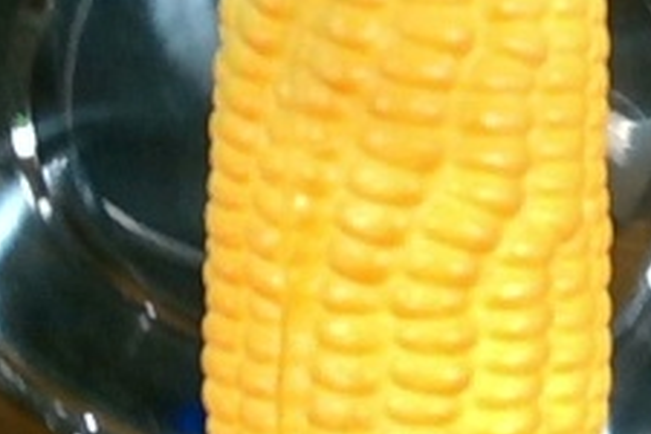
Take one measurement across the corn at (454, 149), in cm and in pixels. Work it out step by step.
True size ~ 4.2 cm
Opposite edges: (209, 149), (606, 149)
Size in the image = 606 - 209 = 397 px
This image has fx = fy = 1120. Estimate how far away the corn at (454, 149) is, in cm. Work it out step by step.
Depth = focal length * true size / size in the image = 1120 * 4.2 / 397 = 11.8 cm
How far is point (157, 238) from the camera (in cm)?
29.6
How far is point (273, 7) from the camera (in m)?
0.110
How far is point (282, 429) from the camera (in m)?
0.117
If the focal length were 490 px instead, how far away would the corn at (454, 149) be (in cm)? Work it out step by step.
Depth = focal length * true size / size in the image = 490 * 4.2 / 397 = 5.2 cm
